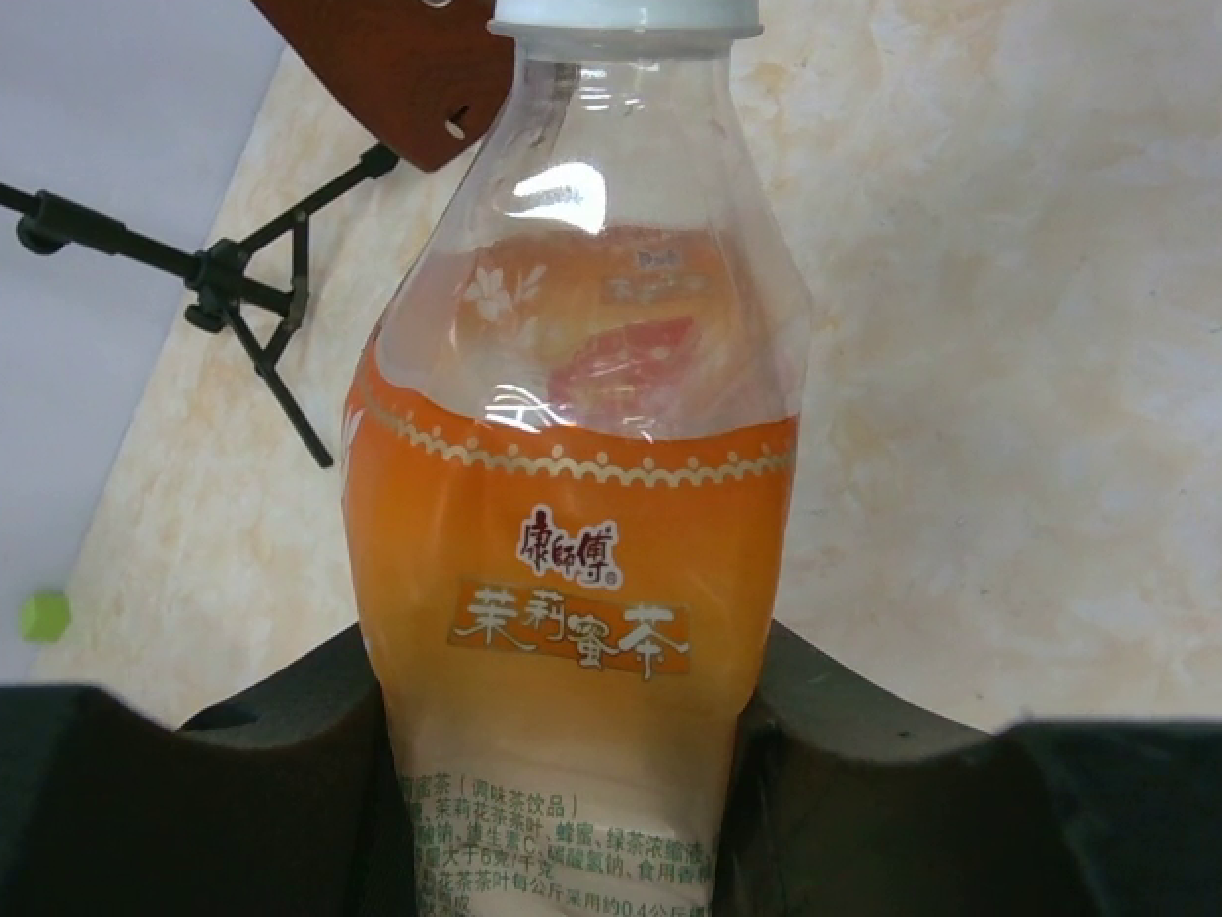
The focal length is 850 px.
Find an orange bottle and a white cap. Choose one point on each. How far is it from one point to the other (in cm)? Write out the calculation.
Orange bottle: pixel (574, 403), depth: about 8.1 cm
White cap: pixel (625, 8), depth: about 8.7 cm
Difference across the image: about 4.1 cm
Depth difference = 8.7 - 8.1 = 0.6 cm
Straight-line distance = sqrt(difference across the image^2 + depth difference^2) = sqrt(4.1^2 + 0.6^2) = 4.1 cm
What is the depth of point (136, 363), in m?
0.634
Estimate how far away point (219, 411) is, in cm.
56.3
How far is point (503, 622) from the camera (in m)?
0.081
